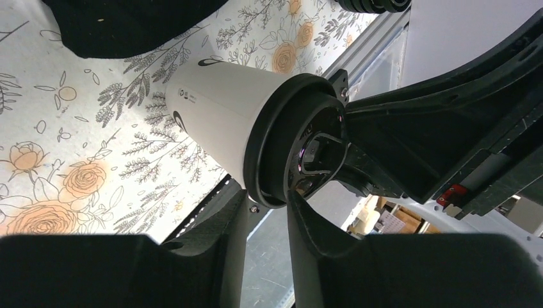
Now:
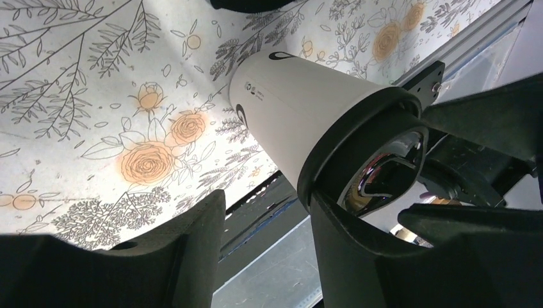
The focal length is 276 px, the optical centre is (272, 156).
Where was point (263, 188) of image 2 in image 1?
[192, 220]
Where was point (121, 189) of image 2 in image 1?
hidden
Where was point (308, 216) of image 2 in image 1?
[250, 235]
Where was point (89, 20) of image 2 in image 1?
out of view
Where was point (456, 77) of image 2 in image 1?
[362, 81]
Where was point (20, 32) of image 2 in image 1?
out of view
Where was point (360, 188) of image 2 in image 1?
moved
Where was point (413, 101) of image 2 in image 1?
moved
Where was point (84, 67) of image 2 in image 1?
out of view
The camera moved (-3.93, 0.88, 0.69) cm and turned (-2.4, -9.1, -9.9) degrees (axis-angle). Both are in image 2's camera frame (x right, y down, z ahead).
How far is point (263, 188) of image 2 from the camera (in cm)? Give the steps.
Match in image 1: (192, 220)
Lens distortion: small
Corrected for the turn = (192, 220) rotated by (2.4, 9.1, 9.9) degrees = (230, 196)
Disparity in x = 230 - 263 = -33 px
Pixels from centre = 230 - 272 = -42 px
Depth = (focal length × move right - pixels from centre × move ahead) / disparity = (276 × (-3.93) - (-42) × 0.69) / (-33) = (-1084.68 - (-28.98)) / (-33) = -1055.7 / (-33) = 32.0 cm
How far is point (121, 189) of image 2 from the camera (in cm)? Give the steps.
Match in image 1: hidden, so can't triangulate
Depth by eye ≈ 21.3 cm
